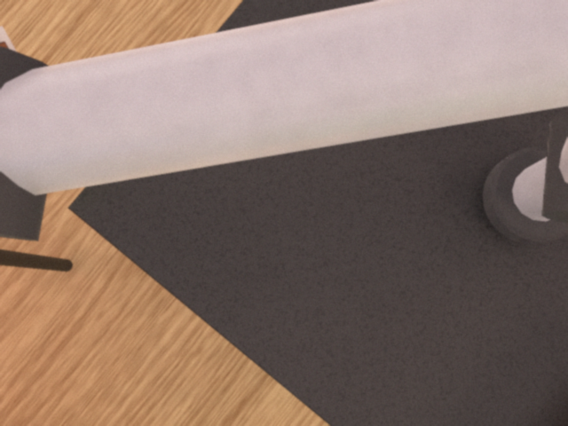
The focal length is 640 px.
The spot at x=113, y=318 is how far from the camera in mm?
1405 mm.

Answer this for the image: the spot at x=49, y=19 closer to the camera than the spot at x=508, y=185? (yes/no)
No.

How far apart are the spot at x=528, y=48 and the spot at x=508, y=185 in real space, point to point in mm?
392 mm.

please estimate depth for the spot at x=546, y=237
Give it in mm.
585 mm.

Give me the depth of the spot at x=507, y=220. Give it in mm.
587 mm.

